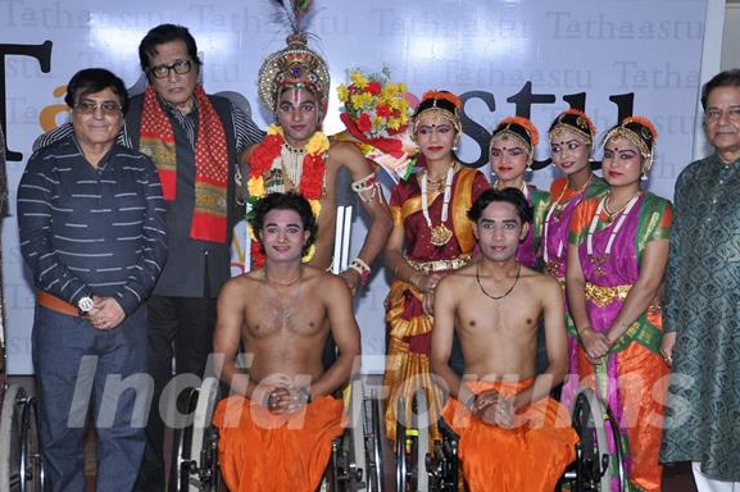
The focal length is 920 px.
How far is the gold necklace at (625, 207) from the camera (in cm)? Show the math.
Edge pixels: (638, 190), (612, 222)
Actual size ~ 16.2 cm
Size in pixels = sqrt((638 - 612)**2 + (222 - 190)**2) = 41 px
Distance from the camera = focal length * actual size / size in pixels = 920 * 16.2 / 41 = 363.5 cm
